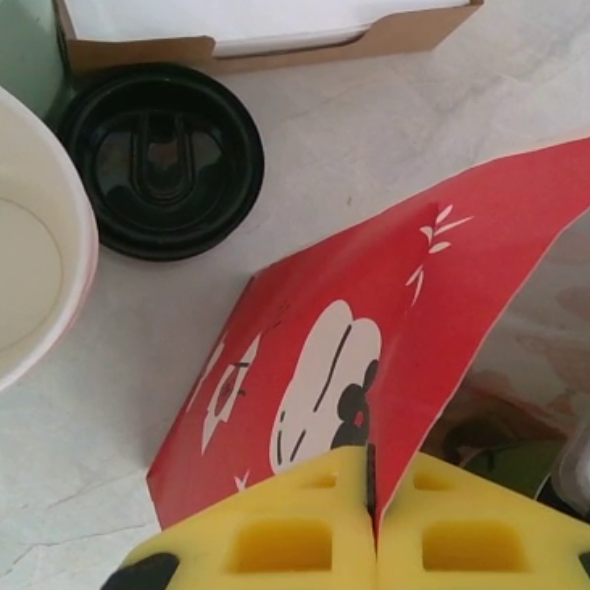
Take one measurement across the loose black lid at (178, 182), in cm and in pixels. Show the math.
Real span ≈ 8.9 cm
Endpoints: (131, 67), (206, 251)
Span in the image = √((206 − 131)² + (251 − 67)²) = 199 px
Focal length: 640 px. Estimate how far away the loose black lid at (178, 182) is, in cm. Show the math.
Distance = focal length × real span / span in the image = 640 × 8.9 / 199 = 28.6 cm
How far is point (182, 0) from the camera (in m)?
0.29
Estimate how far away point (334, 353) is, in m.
0.13
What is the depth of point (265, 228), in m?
0.33
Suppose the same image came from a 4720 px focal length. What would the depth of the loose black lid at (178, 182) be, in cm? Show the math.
Distance = focal length × real span / span in the image = 4720 × 8.9 / 199 = 211.1 cm
